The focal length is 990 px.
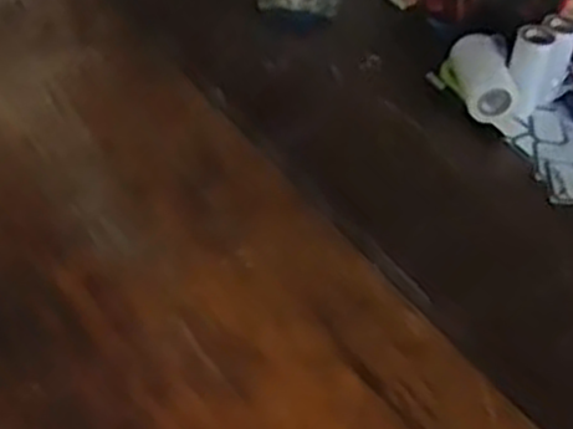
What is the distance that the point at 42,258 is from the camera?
3.328ft

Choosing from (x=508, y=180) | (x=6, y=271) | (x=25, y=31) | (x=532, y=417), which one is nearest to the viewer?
(x=532, y=417)

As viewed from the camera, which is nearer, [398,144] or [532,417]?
[532,417]

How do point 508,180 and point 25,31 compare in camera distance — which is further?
point 25,31

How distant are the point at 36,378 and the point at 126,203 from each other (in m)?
0.240

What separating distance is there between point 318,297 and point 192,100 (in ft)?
1.189

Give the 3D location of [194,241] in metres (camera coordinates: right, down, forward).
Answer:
(-0.097, 0.029, 1.040)

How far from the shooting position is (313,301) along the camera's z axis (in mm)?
991

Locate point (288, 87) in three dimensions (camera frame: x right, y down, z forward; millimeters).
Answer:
(3, -175, 1383)

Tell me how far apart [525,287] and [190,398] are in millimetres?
433

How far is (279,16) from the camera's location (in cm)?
143.7

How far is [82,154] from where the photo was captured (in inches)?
44.36

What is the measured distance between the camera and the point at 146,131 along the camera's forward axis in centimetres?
117.3

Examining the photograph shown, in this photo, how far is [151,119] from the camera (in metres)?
1.190

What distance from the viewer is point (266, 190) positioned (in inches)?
42.34

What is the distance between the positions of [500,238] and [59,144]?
1.711 feet

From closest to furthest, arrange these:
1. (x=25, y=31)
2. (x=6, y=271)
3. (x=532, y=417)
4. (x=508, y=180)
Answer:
(x=532, y=417), (x=6, y=271), (x=508, y=180), (x=25, y=31)

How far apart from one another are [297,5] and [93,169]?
45.0 centimetres

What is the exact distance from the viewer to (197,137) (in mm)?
1152

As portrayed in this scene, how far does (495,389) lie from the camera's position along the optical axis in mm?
917

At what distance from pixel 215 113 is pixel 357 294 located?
0.321 meters

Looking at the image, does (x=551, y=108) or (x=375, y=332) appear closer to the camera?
(x=375, y=332)

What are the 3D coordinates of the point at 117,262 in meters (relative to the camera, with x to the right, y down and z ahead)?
(-0.174, 0.050, 1.011)
